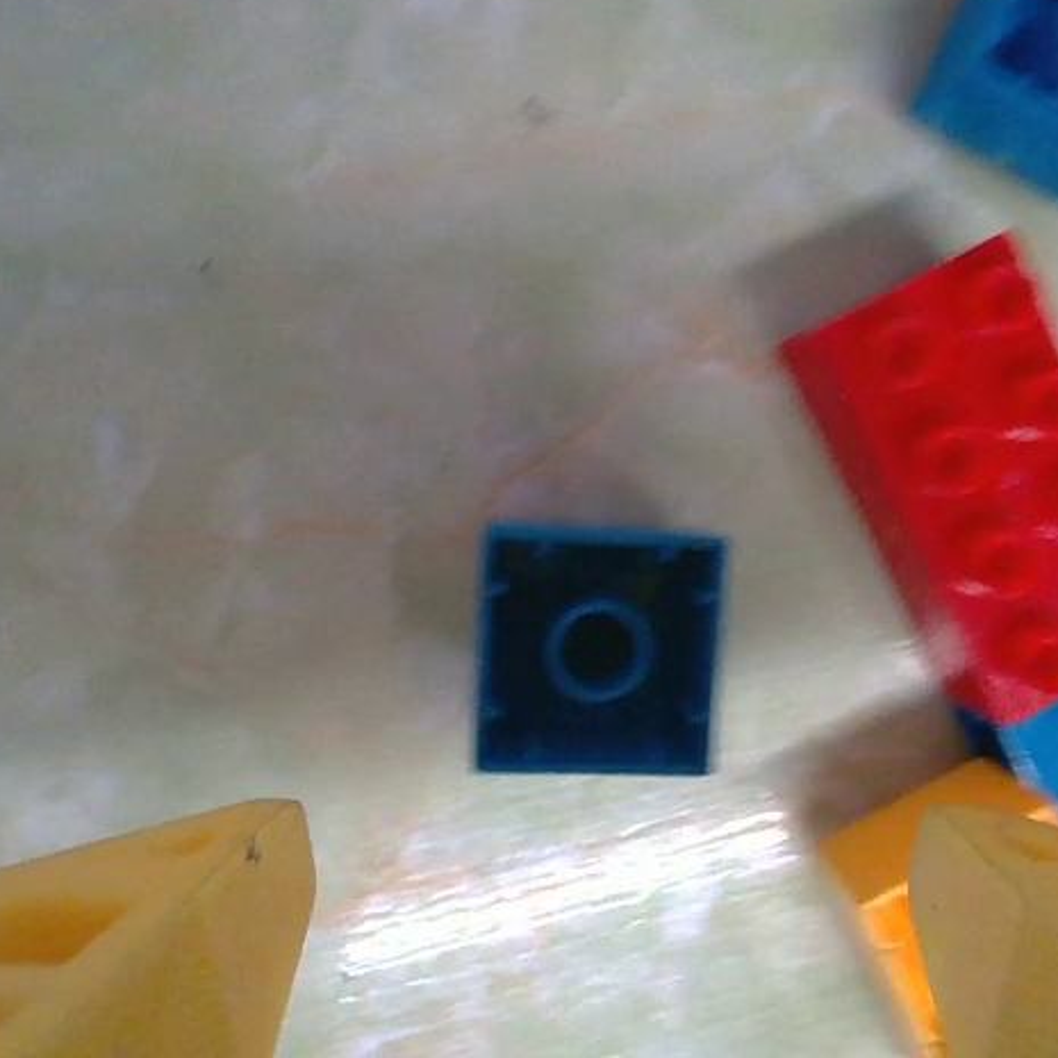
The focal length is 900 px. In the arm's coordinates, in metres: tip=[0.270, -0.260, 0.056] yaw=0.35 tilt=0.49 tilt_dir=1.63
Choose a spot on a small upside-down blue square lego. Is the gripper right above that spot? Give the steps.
Small upside-down blue square lego: at (601, 647)
Spot straight below the gripper: (583, 723)
Error right in the picture ≈ 0.003 m
Error up in the picture ≈ 0.011 m
Picture right, in the arm's axes = (cos(yaw), sin(yaw)) = (cos(0.35), sin(0.35)) = (0.939, 0.343)
Picture up, in the arm's axes = (-sin(yaw), cos(yaw)) = (-0.343, 0.939)
Move = error right * picture right + error up * picture up = 0.003 * (0.939, 0.343) + 0.011 * (-0.343, 0.939) = (-0.001, 0.011) m
Goal = tip + move = (0.270, -0.260) + (-0.001, 0.011) = (0.269, -0.249) m
Length of the move = sqrt((-0.001)^2 + 0.011^2) = 0.011 m
Lined up (within 0.02 m)? 0.011 < 0.02, so yes
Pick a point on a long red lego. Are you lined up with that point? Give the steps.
Long red lego: at (988, 481)
Spot straight below the gripper: (583, 723)
Error right in the picture ≈ 0.056 m
Error up in the picture ≈ 0.034 m
Picture right, in the arm's axes = (cos(yaw), sin(yaw)) = (cos(0.35), sin(0.35)) = (0.939, 0.343)
Picture up, in the arm's axes = (-sin(yaw), cos(yaw)) = (-0.343, 0.939)
Move = error right * picture right + error up * picture up = 0.056 * (0.939, 0.343) + 0.034 * (-0.343, 0.939) = (0.041, 0.051) m
Goal = tip + move = (0.270, -0.260) + (0.041, 0.051) = (0.311, -0.209) m
Length of the move = sqrt(0.041^2 + 0.051^2) = 0.065 m
Lined up (within 0.02 m)? 0.065 >= 0.02, so no
